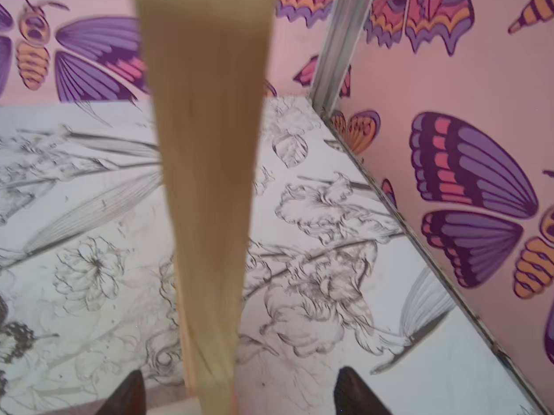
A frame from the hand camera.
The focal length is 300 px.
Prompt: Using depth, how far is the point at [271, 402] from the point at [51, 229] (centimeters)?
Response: Roughly 22.1 centimeters.

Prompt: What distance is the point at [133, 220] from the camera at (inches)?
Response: 10.3 inches, roughly.

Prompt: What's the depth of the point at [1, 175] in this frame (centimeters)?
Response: Estimated at 26.1 centimeters.

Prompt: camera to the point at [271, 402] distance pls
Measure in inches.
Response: Looks like 7.5 inches.

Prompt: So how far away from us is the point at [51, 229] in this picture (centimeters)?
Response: 23.5 centimeters or so.

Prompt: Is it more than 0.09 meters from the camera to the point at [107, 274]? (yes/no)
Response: yes

